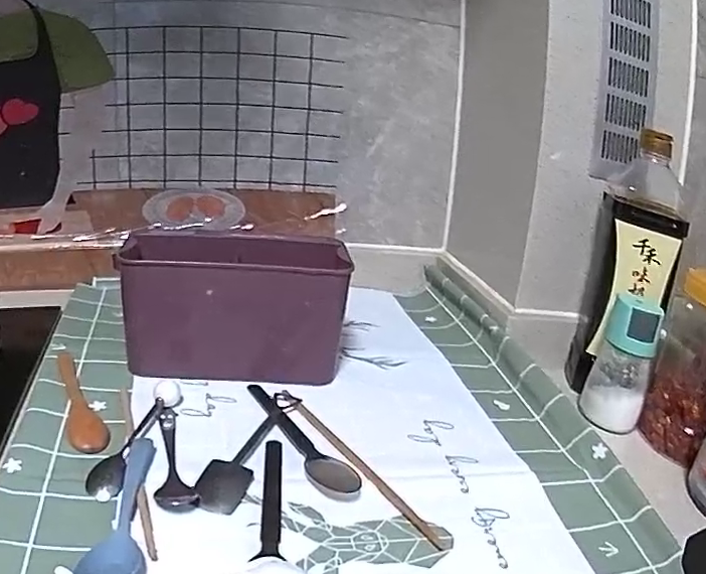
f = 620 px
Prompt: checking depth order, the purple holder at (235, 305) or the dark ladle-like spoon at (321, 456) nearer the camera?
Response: the dark ladle-like spoon

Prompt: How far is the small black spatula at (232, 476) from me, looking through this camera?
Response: 38.0 cm

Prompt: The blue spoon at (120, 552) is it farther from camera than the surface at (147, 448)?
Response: no

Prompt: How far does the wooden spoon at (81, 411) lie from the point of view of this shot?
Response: 42.6 cm

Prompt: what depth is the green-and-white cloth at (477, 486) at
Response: 42.2 cm

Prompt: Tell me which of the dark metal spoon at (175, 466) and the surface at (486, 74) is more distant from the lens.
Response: the surface at (486, 74)

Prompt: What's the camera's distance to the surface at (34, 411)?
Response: 41.4 cm

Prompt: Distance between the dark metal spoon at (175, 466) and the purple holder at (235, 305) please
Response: 14.9 cm

